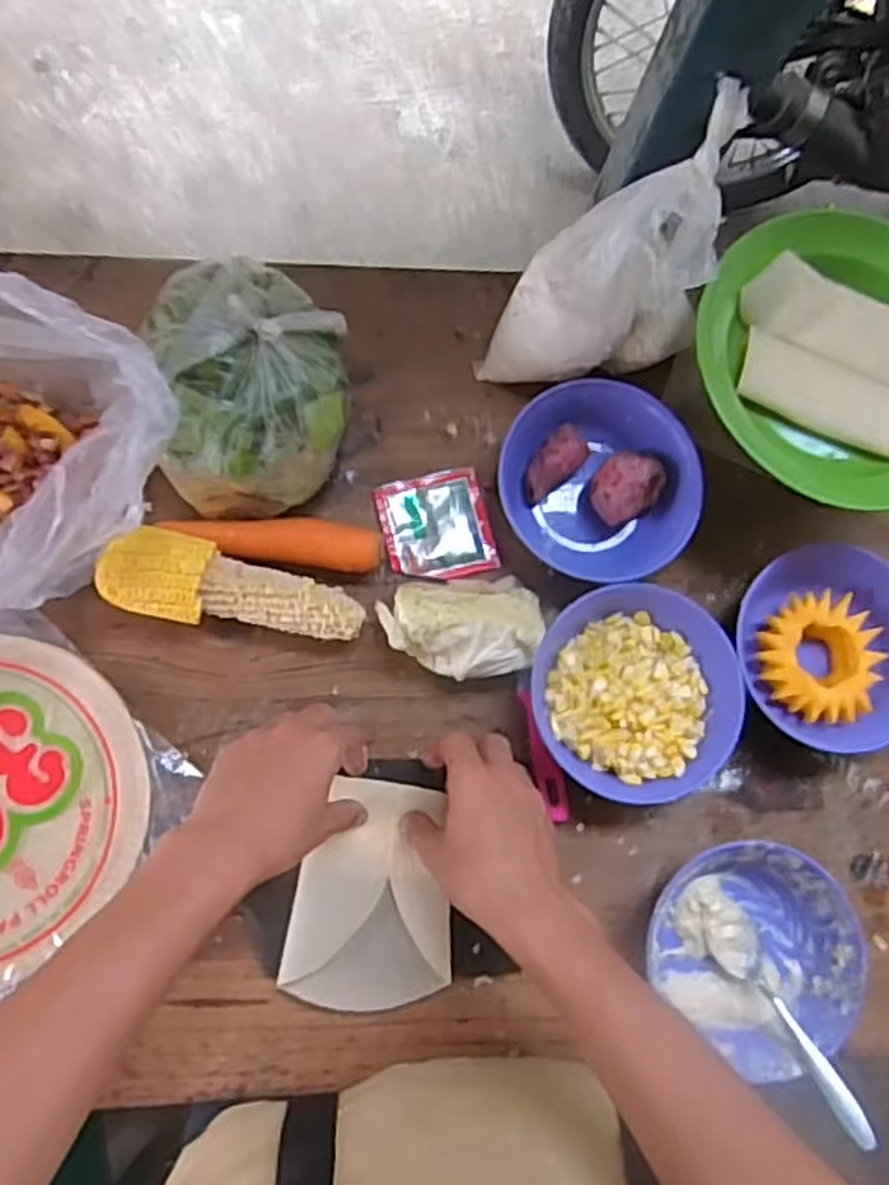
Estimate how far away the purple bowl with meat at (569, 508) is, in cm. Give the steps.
Opposite edges: (496, 481), (704, 481)
Real span: about 15.2 cm
Apparent span = 704 - 496 = 208 px
Focal length: about 840 px
Depth = focal length * real span / apparent span = 840 * 15.2 / 208 = 61.4 cm
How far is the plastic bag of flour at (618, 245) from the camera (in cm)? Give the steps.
Opposite edges: (475, 375), (745, 120)
Real span: about 24.9 cm
Apparent span = sqrt((745 - 475)^2 + (375 - 120)^2) = 371 px
Depth = focal length * real span / apparent span = 840 * 24.9 / 371 = 56.4 cm
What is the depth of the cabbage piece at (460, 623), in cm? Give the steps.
Opposite edges: (383, 632), (545, 623)
Real span: about 11.1 cm
Apparent span = sqrt((545 - 383)^2 + (632 - 623)^2) = 162 px
Depth = focal length * real span / apparent span = 840 * 11.1 / 162 = 57.6 cm
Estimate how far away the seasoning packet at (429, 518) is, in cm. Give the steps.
Opposite edges: (425, 475), (451, 580)
Real span: about 8.0 cm
Apparent span = sqrt((451 - 425)^2 + (580 - 475)^2) = 108 px
Depth = focal length * real span / apparent span = 840 * 8.0 / 108 = 62.2 cm
